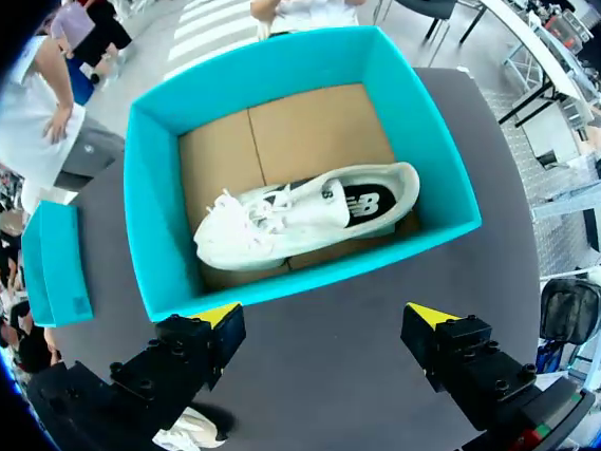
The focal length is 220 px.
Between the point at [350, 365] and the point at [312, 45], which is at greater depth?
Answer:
In terms of distance to the camera, between the point at [350, 365] and the point at [312, 45] the larger belongs to the point at [350, 365].
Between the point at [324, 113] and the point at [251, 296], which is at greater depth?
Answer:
In terms of distance to the camera, between the point at [324, 113] and the point at [251, 296] the larger belongs to the point at [324, 113].
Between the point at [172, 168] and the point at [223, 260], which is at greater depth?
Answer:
In terms of distance to the camera, between the point at [172, 168] and the point at [223, 260] the larger belongs to the point at [172, 168].
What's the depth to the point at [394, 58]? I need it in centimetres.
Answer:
The depth of the point at [394, 58] is 20.7 cm.
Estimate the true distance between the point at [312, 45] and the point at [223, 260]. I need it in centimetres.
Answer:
The distance of the point at [312, 45] from the point at [223, 260] is about 30.7 cm.
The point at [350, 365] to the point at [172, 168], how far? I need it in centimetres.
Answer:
Between the point at [350, 365] and the point at [172, 168], the distance is 43.2 cm.
